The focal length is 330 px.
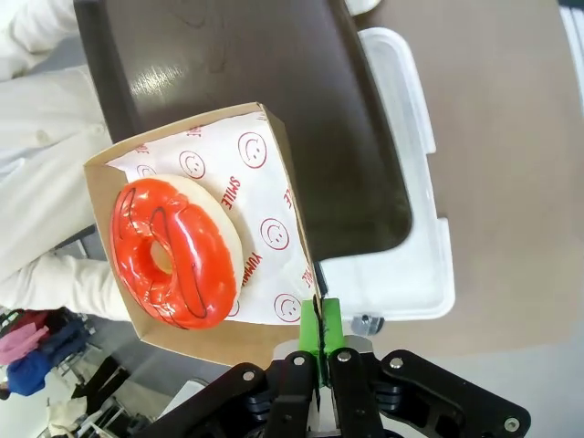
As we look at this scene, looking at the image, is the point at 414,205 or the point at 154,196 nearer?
the point at 154,196

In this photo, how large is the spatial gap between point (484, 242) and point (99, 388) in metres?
4.588

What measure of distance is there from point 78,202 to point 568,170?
32.01 inches

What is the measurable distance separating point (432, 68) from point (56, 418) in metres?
4.482

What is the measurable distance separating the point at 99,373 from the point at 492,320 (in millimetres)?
4695

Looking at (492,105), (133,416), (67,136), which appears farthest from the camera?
(133,416)

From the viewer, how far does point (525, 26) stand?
11.88 inches

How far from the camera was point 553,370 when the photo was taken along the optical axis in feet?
1.944

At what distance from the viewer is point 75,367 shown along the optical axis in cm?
445.5

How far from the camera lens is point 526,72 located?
1.083 feet

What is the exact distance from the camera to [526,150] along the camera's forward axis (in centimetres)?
37.4

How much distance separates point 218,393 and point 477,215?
46.9 cm

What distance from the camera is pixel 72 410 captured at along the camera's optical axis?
2.873 m

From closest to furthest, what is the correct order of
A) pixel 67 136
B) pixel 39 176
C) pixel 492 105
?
1. pixel 492 105
2. pixel 39 176
3. pixel 67 136

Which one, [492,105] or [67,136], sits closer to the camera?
[492,105]

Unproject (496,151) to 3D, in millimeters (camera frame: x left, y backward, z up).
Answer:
(-289, -395, 100)

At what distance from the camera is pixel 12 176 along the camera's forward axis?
395mm

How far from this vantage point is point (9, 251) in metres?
0.398

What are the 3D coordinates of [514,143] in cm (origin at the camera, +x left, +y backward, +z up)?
(-31.1, -37.9, 11.1)

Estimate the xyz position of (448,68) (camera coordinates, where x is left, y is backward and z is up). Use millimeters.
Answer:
(-211, -375, 207)

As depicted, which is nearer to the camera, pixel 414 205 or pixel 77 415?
pixel 414 205

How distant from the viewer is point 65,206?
49.5 centimetres

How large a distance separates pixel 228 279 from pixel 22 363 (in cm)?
407.6
